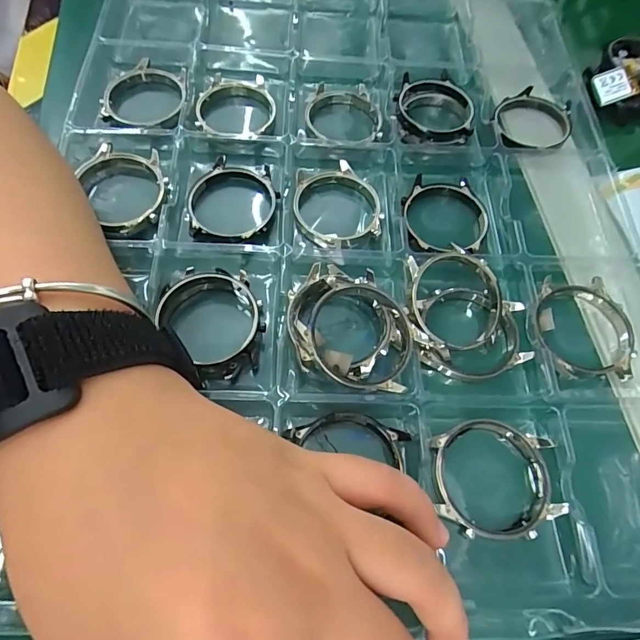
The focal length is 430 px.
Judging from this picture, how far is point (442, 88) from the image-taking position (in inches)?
10.53

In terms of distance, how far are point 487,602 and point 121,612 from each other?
133 mm

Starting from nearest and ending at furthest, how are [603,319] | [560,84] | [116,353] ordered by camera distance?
[116,353] → [603,319] → [560,84]

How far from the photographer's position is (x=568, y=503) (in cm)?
17.0

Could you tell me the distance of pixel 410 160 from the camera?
0.854 ft

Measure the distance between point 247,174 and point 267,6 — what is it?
15.6 centimetres

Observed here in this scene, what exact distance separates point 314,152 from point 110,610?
0.23 metres

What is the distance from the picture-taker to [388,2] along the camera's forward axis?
0.31m

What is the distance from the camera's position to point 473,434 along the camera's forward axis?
0.629 ft

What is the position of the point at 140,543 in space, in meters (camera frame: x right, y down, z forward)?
(-0.042, 0.053, 0.102)

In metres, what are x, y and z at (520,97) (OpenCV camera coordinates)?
(0.127, -0.141, 0.273)

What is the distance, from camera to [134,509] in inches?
4.13

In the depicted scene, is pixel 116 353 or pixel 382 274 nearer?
pixel 116 353

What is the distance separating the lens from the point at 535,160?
25.6 cm

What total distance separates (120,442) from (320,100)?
9.22 inches

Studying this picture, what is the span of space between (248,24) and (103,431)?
316 mm

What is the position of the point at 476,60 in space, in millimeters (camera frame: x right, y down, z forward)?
(98, -162, 270)

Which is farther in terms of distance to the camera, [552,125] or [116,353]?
[552,125]

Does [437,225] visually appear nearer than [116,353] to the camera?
No

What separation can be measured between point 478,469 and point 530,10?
32.3 centimetres

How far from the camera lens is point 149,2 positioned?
300 millimetres

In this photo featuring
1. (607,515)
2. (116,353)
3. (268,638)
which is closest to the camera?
(268,638)

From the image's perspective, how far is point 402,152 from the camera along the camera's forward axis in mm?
257
